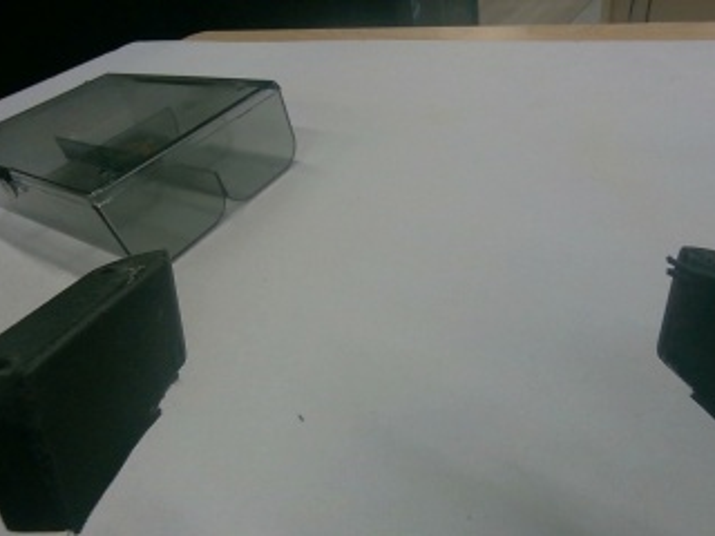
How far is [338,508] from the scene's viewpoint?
0.136 meters

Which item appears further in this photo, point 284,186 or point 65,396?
point 284,186

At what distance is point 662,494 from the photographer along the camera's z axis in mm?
117

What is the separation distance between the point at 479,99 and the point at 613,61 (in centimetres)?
9.6

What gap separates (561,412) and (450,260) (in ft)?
0.269

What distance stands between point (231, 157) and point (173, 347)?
19.8 cm

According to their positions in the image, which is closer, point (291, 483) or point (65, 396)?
point (65, 396)

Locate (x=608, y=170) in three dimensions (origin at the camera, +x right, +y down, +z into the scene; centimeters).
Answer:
(12.1, -4.7, 22.6)

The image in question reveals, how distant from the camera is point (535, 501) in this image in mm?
124

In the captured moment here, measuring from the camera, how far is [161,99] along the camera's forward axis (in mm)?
350

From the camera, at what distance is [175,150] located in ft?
0.776

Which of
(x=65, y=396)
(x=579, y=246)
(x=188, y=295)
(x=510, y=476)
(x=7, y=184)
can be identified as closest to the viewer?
(x=65, y=396)

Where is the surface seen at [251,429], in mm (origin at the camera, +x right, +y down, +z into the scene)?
(-35, 54, 164)

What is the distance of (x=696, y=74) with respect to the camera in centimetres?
27.5

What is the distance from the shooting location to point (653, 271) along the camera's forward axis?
0.173 m

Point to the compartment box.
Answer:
(124,157)

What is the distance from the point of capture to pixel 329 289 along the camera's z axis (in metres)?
0.210

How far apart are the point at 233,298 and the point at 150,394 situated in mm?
142
